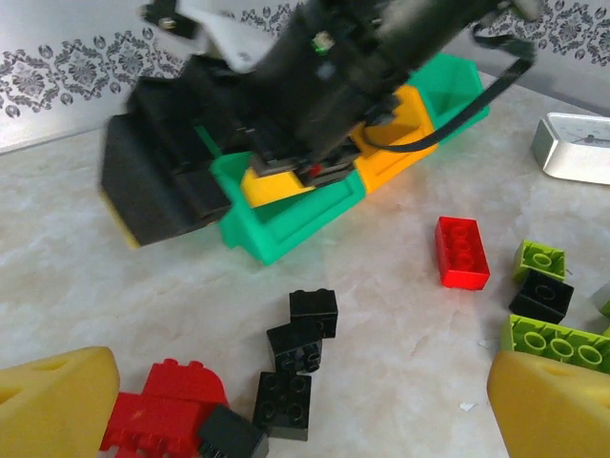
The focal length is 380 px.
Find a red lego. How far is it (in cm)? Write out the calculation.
Pixel: (460, 252)
Endpoints: (438, 256), (483, 250)
Span in pixels = √((483 − 438)² + (256 − 250)²) = 45 px
Real span ≈ 3.6 cm
Depth = focal length × real span ÷ span in pixels = 380 × 3.6 ÷ 45 = 30.4 cm
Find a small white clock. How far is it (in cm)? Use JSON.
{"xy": [570, 145], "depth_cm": 38.4}
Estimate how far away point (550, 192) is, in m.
0.392
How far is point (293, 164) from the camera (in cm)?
17.4
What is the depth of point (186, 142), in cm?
15.6
